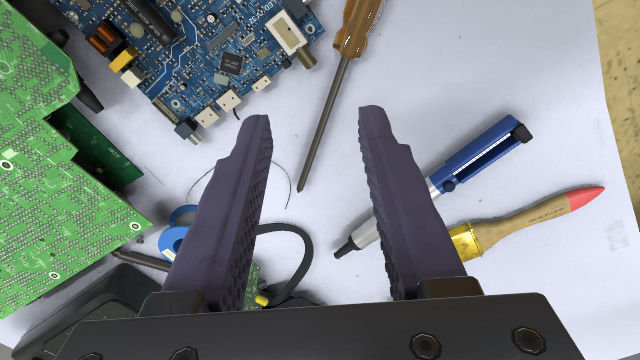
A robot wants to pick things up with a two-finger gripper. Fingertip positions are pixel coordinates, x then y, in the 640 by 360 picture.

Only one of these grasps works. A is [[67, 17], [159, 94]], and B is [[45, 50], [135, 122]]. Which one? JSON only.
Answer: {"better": "A", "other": "misses"}

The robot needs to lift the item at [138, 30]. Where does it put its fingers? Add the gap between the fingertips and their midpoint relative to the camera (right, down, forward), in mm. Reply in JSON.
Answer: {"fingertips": [[70, 9], [171, 78]], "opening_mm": 67, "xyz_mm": [-126, -86, 237]}

